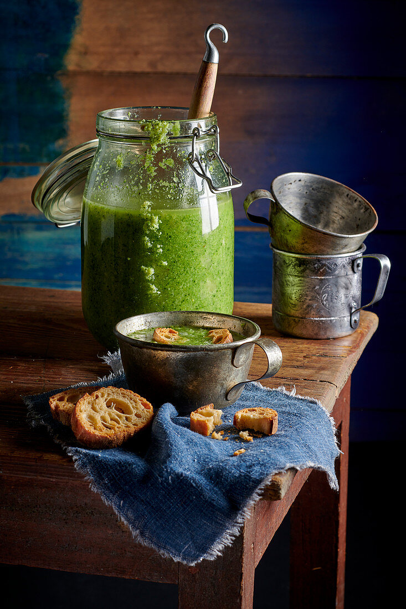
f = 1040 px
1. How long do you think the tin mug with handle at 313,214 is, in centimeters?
I'd guess 13.5 centimeters.
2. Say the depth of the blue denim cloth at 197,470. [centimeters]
The blue denim cloth at 197,470 sits about 74.0 centimeters away.
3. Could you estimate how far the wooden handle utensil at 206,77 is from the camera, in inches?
36.9 inches from the camera.
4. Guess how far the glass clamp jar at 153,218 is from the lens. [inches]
36.0 inches, roughly.
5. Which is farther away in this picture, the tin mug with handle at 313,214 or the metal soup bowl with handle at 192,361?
The tin mug with handle is farther.
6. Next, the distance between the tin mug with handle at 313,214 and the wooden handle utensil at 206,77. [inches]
I get 8.3 inches.
